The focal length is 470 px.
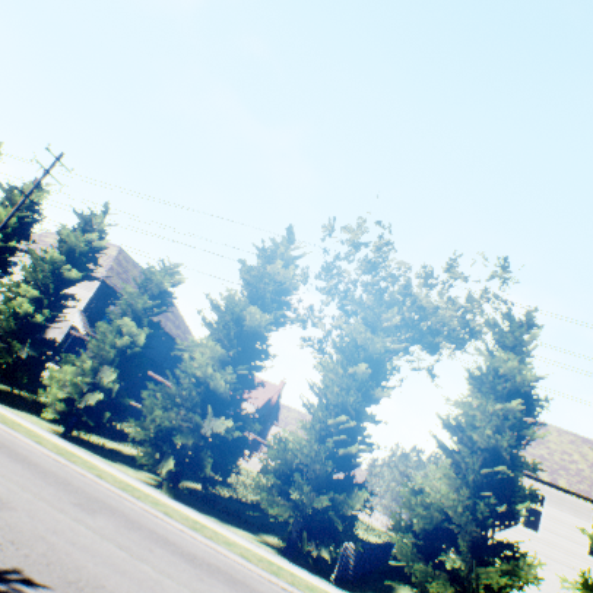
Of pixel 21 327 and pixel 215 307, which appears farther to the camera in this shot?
pixel 21 327

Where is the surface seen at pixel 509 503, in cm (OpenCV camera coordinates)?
(722, 695, 1588)

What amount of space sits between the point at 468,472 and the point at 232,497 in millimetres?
11602

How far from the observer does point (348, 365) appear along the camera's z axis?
18.8 meters

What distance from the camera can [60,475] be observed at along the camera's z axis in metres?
13.6

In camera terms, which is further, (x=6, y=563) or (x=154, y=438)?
(x=154, y=438)

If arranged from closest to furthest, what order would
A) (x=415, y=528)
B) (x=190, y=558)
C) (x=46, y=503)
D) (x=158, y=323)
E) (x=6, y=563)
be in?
(x=6, y=563) → (x=46, y=503) → (x=190, y=558) → (x=415, y=528) → (x=158, y=323)

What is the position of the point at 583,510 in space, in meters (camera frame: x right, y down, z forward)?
(14.77, 10.93, 23.89)

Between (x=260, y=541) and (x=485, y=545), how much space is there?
8087mm

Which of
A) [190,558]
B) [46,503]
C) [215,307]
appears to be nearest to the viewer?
[46,503]

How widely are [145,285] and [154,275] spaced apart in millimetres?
690

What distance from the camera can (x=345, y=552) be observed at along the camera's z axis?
1642cm

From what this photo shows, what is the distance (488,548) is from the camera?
16.5 m

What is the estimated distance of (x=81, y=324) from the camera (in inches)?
1243

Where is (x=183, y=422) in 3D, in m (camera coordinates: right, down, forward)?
(-4.40, 4.95, 19.19)

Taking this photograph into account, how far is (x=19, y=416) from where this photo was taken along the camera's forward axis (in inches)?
791

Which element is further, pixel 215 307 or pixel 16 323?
pixel 16 323

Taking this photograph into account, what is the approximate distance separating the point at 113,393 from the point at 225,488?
7335 millimetres

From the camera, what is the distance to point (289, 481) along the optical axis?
18.2 meters

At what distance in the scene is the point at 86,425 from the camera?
20878 mm

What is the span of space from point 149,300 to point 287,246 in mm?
6884

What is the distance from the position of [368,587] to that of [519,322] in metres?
11.6

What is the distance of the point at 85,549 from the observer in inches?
342
